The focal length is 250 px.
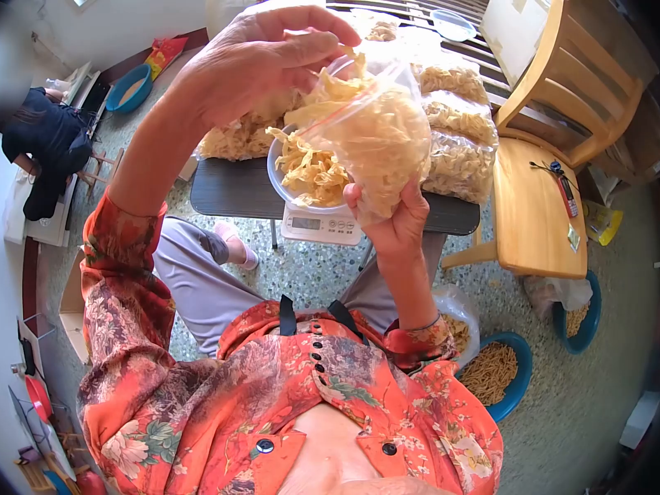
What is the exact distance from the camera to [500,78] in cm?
60.7

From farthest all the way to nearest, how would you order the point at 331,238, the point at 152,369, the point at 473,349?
the point at 473,349 > the point at 331,238 > the point at 152,369

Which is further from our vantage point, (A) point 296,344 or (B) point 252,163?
(B) point 252,163

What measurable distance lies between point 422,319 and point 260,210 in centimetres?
33.8

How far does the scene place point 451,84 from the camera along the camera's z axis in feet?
1.140

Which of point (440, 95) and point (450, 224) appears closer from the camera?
point (440, 95)

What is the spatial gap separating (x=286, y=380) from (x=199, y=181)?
423mm

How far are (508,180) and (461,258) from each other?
331mm

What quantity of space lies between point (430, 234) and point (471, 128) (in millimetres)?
216

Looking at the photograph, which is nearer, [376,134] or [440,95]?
[376,134]

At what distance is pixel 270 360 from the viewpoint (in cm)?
29.7

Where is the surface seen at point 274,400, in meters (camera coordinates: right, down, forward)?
(-0.050, 0.144, 0.203)

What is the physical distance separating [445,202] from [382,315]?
0.254m

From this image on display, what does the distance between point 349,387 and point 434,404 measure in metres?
0.105

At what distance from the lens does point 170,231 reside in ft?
1.564

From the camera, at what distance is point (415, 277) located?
12.13 inches

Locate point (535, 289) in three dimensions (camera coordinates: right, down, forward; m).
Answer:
(0.917, 0.190, 0.842)

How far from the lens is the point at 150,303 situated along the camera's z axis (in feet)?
0.750

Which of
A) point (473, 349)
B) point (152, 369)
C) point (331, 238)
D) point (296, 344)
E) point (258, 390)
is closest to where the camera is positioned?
point (152, 369)

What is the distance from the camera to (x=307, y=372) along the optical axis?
0.817 ft

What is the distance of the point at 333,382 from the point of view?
250 mm

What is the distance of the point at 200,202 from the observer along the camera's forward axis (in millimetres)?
456

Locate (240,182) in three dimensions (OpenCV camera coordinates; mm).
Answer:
(-176, -128, 465)
